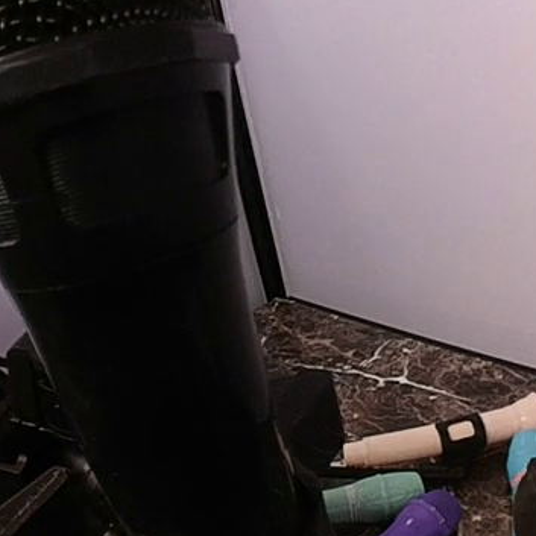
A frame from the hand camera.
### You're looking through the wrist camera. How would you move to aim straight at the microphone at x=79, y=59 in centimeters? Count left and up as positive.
2.5, 8.3

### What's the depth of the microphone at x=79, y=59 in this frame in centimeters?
5.2

